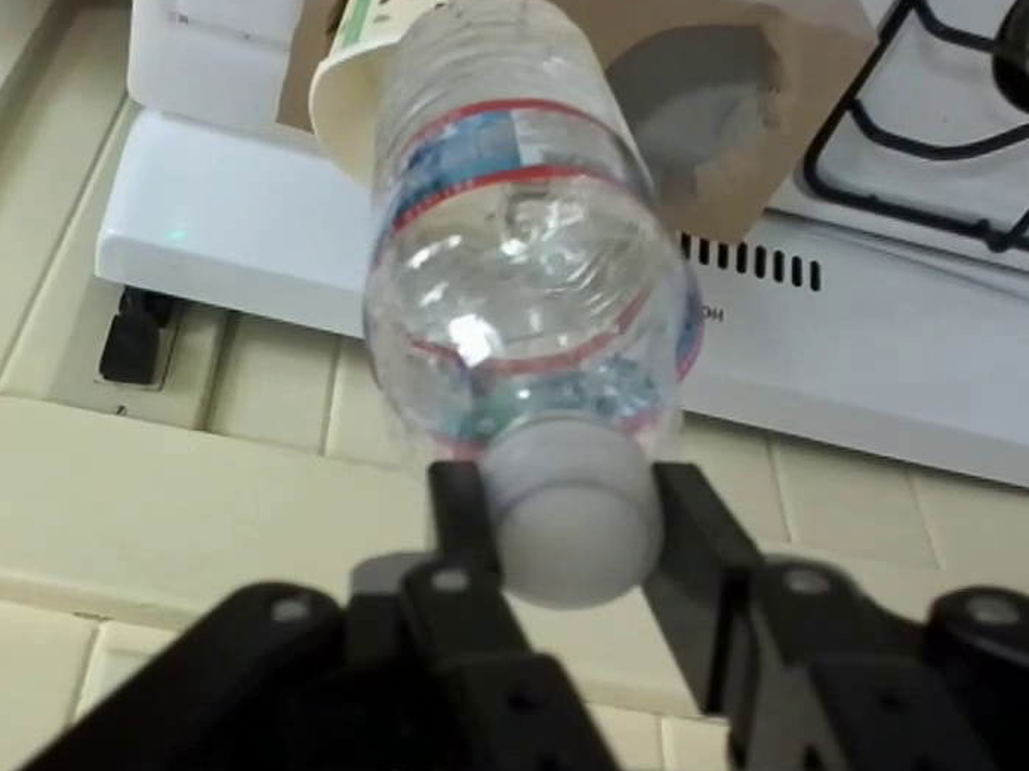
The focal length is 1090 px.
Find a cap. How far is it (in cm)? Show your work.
Pixel: (567, 472)
Endpoints: (555, 418), (594, 603)
Size in pixels = sqrt((594 - 555)^2 + (603 - 418)^2) = 189 px
Physical size ≈ 2.8 cm
Distance = focal length * physical size / size in pixels = 1090 * 2.8 / 189 = 16.1 cm
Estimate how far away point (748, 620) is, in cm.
12.6
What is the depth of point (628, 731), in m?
0.48
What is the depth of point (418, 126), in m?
0.23
